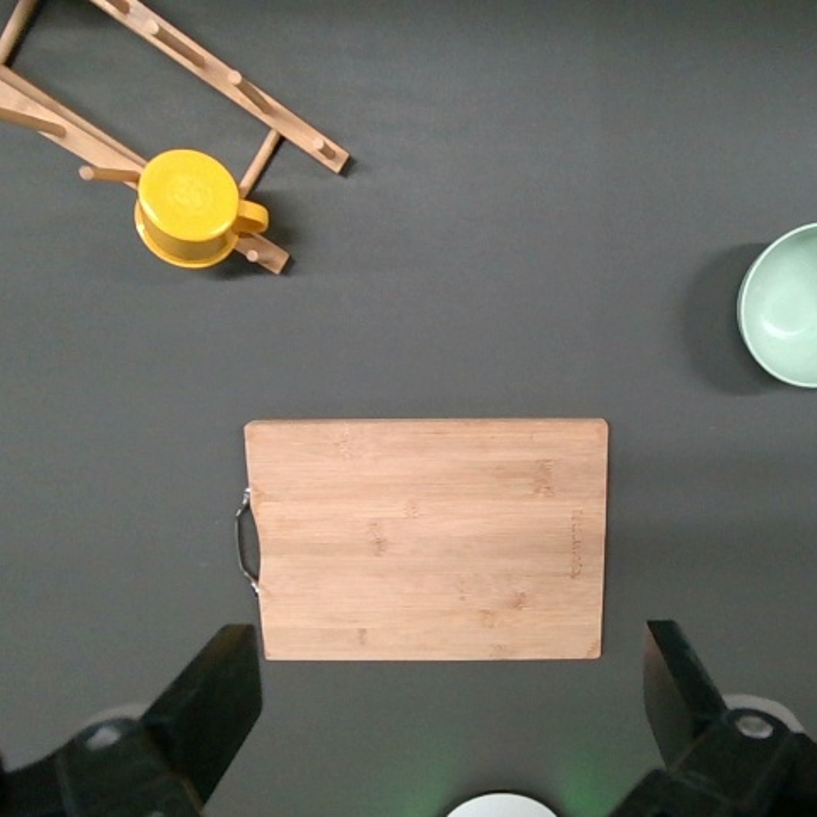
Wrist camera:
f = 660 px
will need to grip the wooden board seen at (419,540), how wide is it
Tell me briefly. 32.6 centimetres wide.
